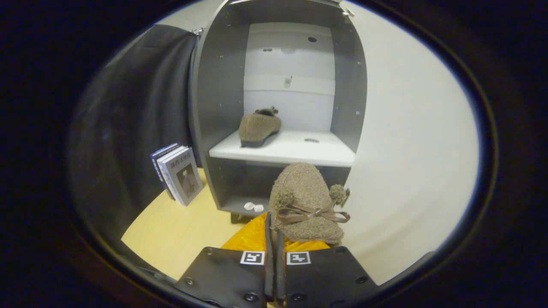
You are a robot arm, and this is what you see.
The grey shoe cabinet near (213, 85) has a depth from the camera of 26.3 centimeters.
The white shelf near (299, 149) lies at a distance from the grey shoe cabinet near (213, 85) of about 26.8 centimeters.
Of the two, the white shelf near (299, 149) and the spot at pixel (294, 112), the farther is the spot at pixel (294, 112).
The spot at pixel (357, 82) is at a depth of 24.8 centimeters.
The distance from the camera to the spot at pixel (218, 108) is 31.3 centimeters.
